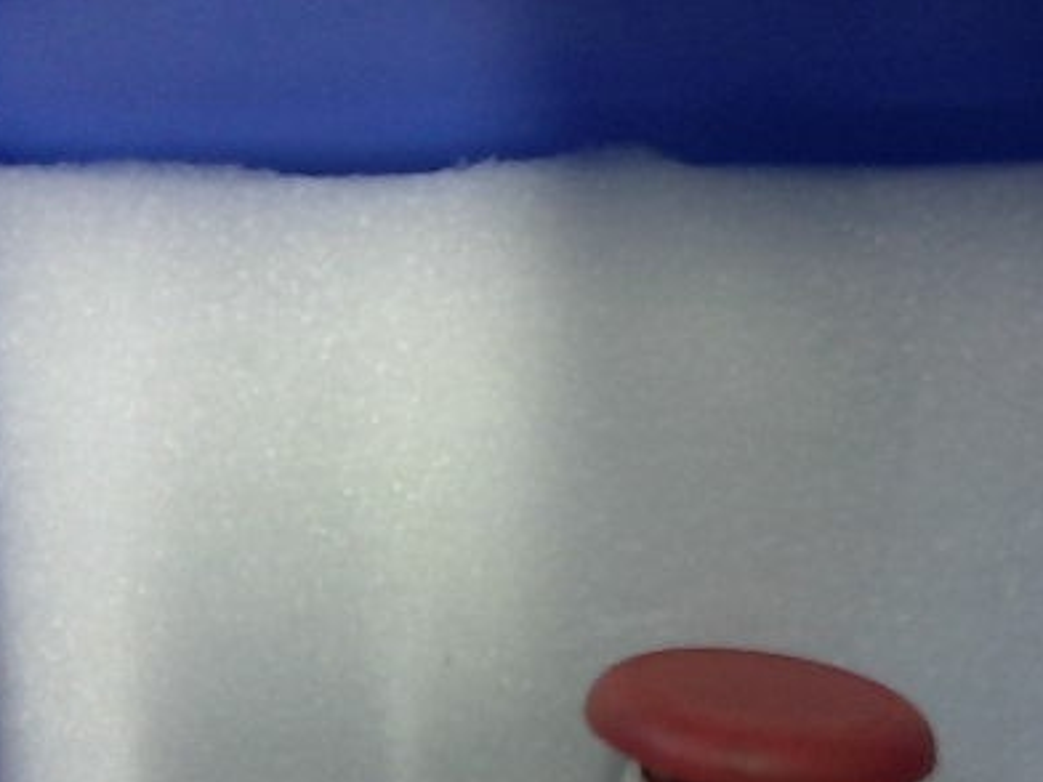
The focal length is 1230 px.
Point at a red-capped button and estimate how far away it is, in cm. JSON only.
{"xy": [727, 727], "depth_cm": 12.7}
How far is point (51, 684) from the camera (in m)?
0.159
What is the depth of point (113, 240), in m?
0.153
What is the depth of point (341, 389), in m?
0.155
